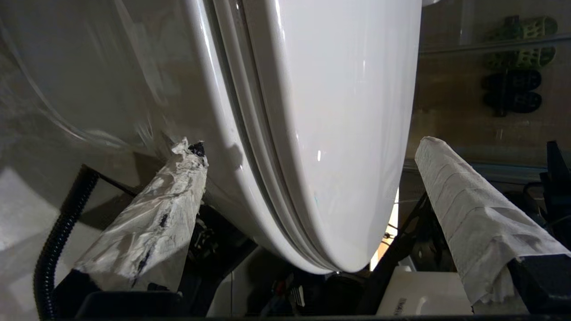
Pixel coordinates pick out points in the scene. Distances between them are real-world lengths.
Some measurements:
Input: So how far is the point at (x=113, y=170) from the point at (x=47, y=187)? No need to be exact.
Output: 103 mm or so.
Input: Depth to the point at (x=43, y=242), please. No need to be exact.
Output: Close to 456 mm.
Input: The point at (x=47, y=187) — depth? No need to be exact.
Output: Roughly 461 mm.
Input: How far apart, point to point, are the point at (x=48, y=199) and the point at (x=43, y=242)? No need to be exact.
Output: About 68 mm apart.
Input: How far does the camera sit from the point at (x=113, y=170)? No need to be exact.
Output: That's 542 mm.
